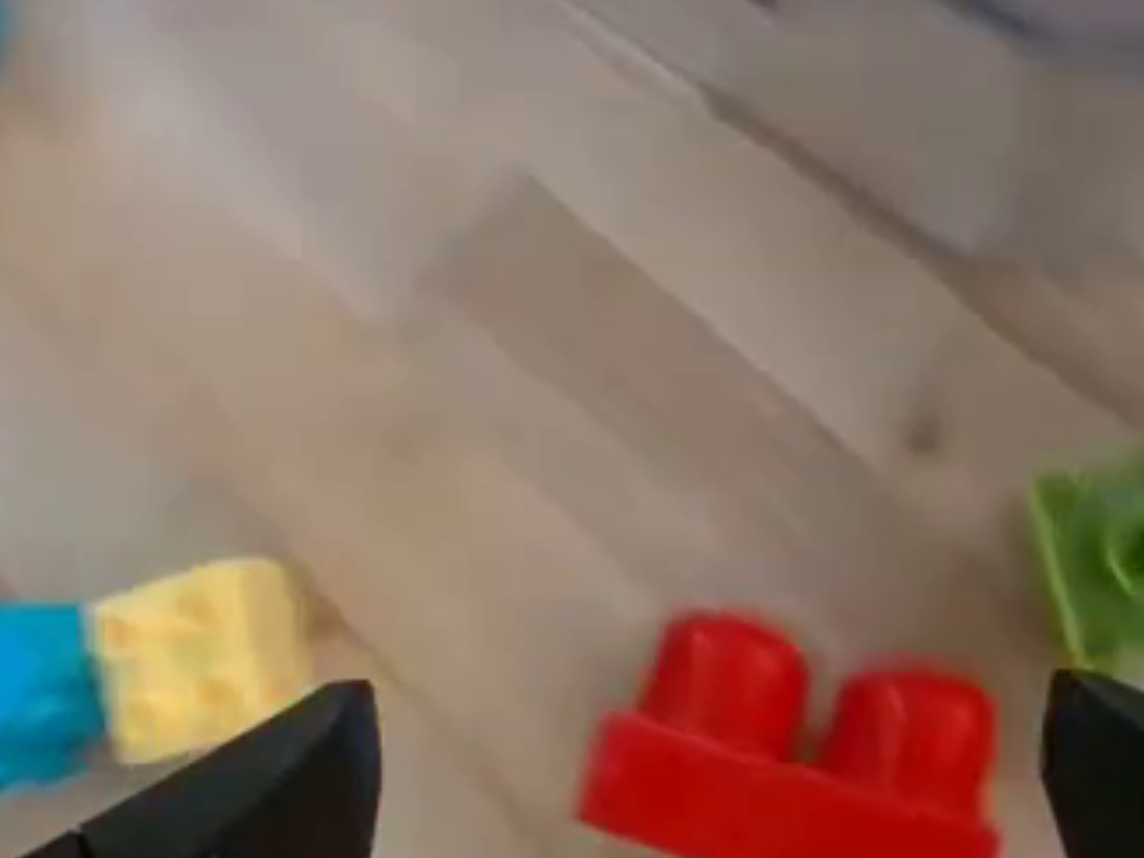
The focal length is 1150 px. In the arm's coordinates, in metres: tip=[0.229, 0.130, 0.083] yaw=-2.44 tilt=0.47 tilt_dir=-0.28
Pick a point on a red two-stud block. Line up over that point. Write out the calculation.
Red two-stud block: pixel (795, 775)
Going straight down, the gripper lands at: (838, 669)
Gap right in the picture ≈ -0.004 m
Gap up in the picture ≈ -0.014 m
Picture right, in the arm's axes = (cos(yaw), sin(yaw)) = (cos(-2.44), sin(-2.44)) = (-0.764, -0.645)
Picture up, in the arm's axes = (-sin(yaw), cos(yaw)) = (0.645, -0.764)
Move = gap right × picture right + gap up × picture up = -0.004 × (-0.764, -0.645) + (-0.014) × (0.645, -0.764) = (-0.006, 0.013) m
Goal = tip + move = (0.229, 0.130) + (-0.006, 0.013) = (0.223, 0.143) m
Distance to move = √((-0.006)² + 0.013²) = 0.014 m
Lined up before moving (within 0.02 m)? 0.014 < 0.02, so yes
